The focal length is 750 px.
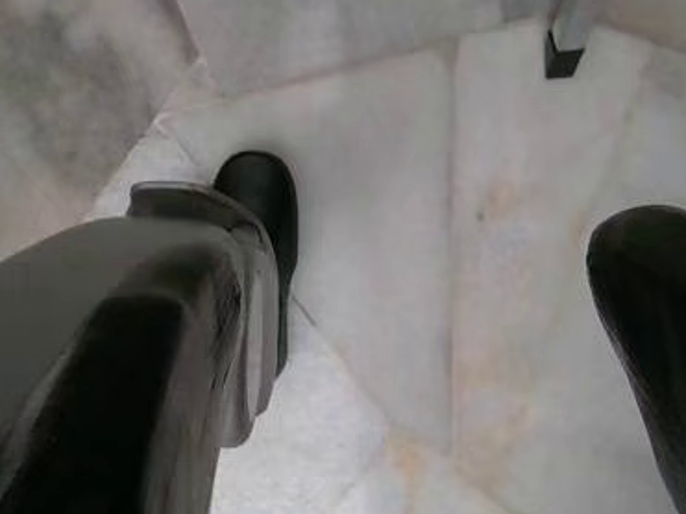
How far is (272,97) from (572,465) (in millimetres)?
397

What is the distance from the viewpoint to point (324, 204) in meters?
0.610

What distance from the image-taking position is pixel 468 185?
0.610 m

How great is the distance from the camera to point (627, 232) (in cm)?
9.6

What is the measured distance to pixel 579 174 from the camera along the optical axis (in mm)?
612

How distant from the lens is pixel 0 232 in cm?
60.7

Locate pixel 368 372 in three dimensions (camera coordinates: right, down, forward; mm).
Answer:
(21, 96, 638)

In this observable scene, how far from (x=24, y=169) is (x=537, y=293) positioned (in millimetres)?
431

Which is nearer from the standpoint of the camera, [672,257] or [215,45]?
[672,257]

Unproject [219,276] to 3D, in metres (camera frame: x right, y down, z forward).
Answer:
(-0.016, 0.002, 0.095)

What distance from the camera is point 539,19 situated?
23.08 inches

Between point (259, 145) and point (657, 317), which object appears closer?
point (657, 317)

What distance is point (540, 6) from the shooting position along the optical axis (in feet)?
1.916

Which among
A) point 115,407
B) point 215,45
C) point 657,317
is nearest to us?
point 115,407

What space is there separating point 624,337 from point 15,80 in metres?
0.591

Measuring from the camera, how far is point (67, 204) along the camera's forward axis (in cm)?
60.4

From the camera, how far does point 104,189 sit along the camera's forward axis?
603 mm

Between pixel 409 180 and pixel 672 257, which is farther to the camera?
pixel 409 180

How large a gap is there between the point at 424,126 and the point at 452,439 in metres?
0.264

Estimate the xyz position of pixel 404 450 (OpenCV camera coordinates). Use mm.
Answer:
(51, 164, 651)

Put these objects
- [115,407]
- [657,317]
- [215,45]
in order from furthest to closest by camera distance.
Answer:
[215,45], [657,317], [115,407]

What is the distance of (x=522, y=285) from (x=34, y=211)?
40.5 cm

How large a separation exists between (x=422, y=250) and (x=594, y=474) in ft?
0.799
